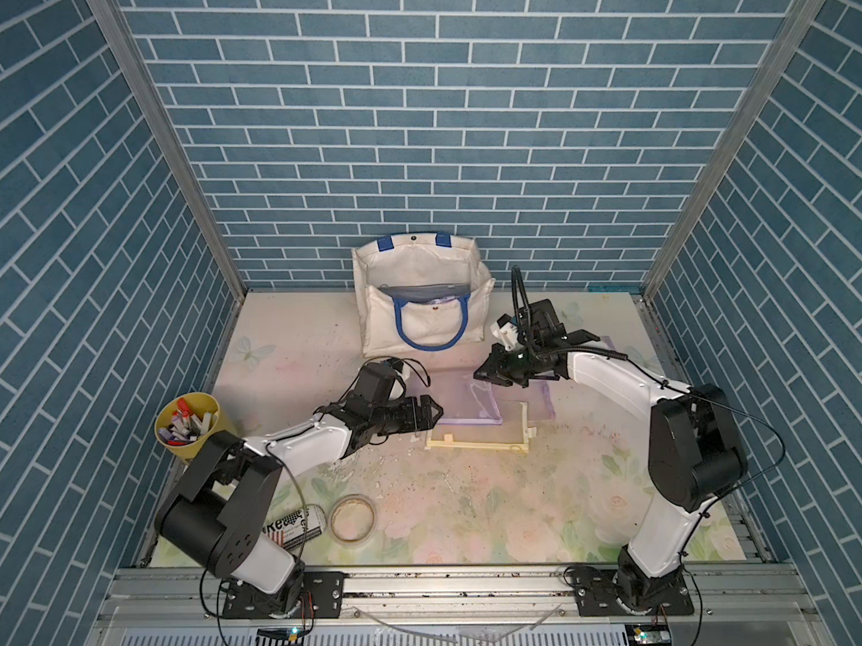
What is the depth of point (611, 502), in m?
0.863
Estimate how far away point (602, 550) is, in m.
0.812
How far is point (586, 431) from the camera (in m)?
0.962
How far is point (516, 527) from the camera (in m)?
0.834
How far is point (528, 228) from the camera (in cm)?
110.9
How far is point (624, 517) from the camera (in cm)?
84.5
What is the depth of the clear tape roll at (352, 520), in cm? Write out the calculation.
Physical size ≈ 9.1 cm
Endpoints: (329, 520), (376, 520)
Apparent size = 376 - 329 = 47 px
Focal length ≈ 430 px
Distance = focal length * physical size / apparent size = 430 * 9.1 / 47 = 83.3 cm
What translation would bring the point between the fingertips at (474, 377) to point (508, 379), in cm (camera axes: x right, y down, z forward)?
5.9, -0.3, -8.1
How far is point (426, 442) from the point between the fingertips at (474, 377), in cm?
17.9
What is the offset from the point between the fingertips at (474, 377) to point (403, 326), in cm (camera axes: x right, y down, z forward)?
-15.4, -10.8, 5.1
